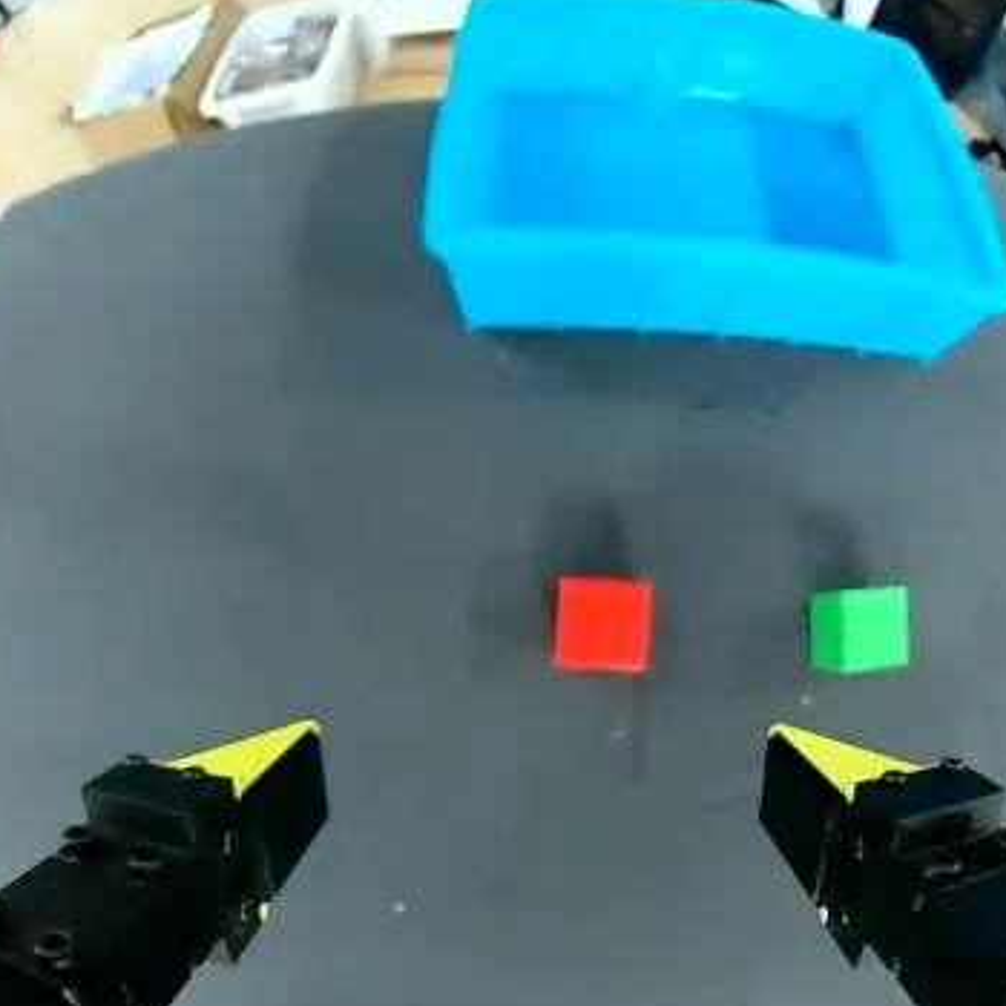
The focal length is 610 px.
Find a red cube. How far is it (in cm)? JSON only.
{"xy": [605, 613], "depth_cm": 19.9}
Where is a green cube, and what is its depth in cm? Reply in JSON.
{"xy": [857, 633], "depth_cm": 19.7}
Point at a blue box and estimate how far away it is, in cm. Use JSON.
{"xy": [685, 165], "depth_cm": 26.2}
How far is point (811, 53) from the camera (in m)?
0.22
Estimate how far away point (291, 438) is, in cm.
24.0
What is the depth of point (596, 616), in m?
0.20
